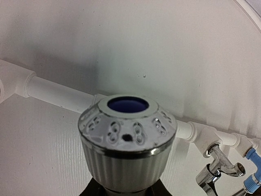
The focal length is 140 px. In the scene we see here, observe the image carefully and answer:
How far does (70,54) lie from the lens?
0.171 m

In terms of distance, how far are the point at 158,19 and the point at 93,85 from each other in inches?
5.89

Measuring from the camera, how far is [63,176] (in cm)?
17.0

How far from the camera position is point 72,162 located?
0.174 meters

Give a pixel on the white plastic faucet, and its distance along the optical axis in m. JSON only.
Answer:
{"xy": [127, 151], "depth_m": 0.046}

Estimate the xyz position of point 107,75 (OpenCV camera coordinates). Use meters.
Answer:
(-0.026, -0.026, 0.185)

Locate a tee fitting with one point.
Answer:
(98, 98)

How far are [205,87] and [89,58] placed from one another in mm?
206

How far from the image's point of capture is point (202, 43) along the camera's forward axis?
8.98 inches

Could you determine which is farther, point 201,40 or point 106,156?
point 201,40

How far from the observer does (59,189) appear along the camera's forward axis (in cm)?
16.8

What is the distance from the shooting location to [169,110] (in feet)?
0.691

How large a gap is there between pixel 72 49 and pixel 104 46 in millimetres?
45

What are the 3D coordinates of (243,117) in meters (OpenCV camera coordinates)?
(0.308, 0.059, 0.274)

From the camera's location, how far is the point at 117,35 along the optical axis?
0.613 feet

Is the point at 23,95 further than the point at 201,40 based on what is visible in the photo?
No

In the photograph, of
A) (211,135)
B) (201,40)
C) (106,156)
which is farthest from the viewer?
(201,40)

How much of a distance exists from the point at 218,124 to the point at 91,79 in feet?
0.857

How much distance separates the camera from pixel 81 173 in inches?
6.98
